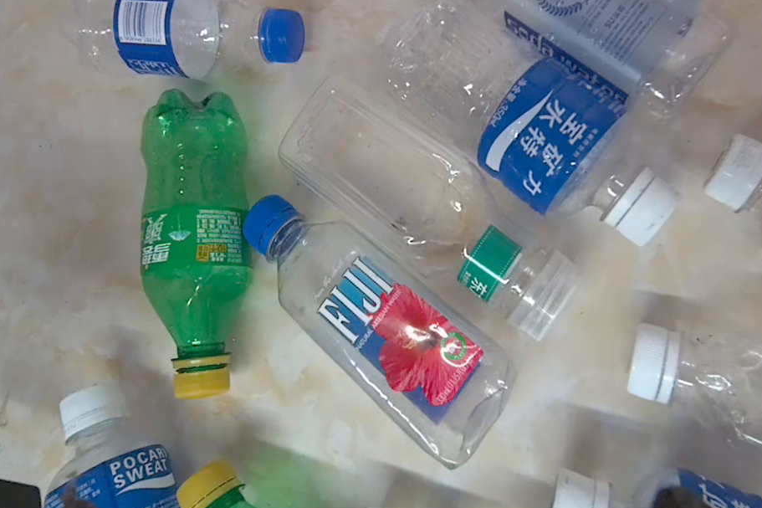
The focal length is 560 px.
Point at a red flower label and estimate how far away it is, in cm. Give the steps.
Location: (430, 356)
Edge pixels: (372, 316), (462, 387)
Apparent size = √((462 - 372)² + (387 - 316)²) = 115 px
Physical size ≈ 5.2 cm
Depth = focal length × physical size / apparent size = 560 × 5.2 / 115 = 25.3 cm
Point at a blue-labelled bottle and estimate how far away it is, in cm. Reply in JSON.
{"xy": [191, 28], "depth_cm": 34.2}
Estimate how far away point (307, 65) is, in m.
0.375
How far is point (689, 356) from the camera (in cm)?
25.7
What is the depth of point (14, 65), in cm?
44.4
